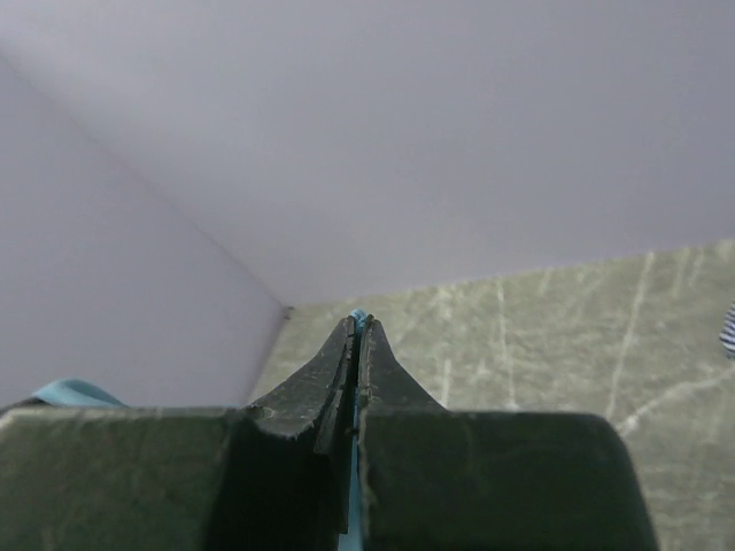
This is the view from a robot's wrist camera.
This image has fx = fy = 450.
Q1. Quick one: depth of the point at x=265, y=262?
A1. Roughly 102.9 cm.

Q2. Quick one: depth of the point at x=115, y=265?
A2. Roughly 85.4 cm.

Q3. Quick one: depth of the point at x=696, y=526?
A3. Roughly 45.7 cm.

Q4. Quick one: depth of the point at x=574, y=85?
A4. Roughly 52.3 cm.

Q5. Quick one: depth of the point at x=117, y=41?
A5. Roughly 66.0 cm.

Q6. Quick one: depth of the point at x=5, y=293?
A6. Roughly 71.3 cm.

